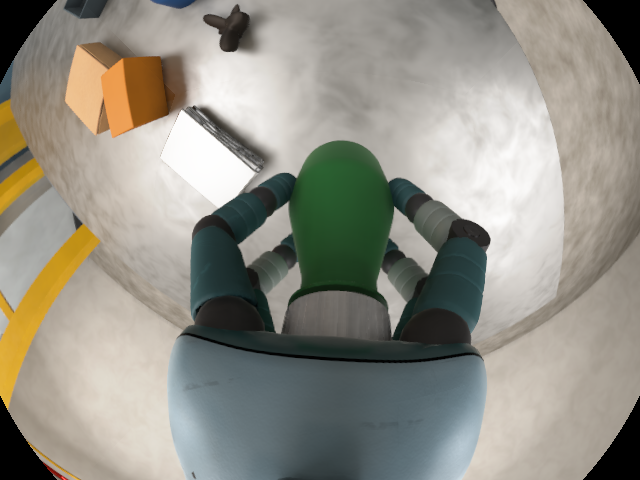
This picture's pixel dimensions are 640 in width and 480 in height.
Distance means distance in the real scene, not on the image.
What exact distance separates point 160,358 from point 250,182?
3.726 meters

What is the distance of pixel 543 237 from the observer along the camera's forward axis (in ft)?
0.934

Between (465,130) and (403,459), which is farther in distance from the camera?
(465,130)

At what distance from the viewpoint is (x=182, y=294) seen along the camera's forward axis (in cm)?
53.6

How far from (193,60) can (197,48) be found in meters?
0.018

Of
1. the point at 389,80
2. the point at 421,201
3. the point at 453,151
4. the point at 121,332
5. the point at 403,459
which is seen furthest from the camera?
the point at 121,332

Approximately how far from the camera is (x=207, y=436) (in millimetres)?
21

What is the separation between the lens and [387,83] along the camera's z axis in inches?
7.61

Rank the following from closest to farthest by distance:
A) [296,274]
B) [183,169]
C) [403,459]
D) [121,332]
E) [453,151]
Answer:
[403,459] → [453,151] → [183,169] → [296,274] → [121,332]

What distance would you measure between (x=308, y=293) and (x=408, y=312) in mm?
53

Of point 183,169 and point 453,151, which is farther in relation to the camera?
point 183,169

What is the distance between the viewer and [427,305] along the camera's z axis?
0.048 m

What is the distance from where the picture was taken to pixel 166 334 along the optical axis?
264.8 cm

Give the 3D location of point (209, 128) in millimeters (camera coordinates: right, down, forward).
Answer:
(-141, -142, 222)

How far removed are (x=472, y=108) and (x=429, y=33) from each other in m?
0.109

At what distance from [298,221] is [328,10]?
0.832ft

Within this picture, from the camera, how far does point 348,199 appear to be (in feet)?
0.276

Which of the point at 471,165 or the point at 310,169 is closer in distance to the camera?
the point at 310,169

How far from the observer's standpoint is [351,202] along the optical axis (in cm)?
8.3

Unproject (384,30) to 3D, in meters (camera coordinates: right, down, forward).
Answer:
(0.072, -0.234, 0.150)

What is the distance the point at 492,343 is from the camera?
237.1 centimetres

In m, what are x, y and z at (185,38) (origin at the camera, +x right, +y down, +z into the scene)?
(-0.180, -0.270, 0.153)

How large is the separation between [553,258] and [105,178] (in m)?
1.107
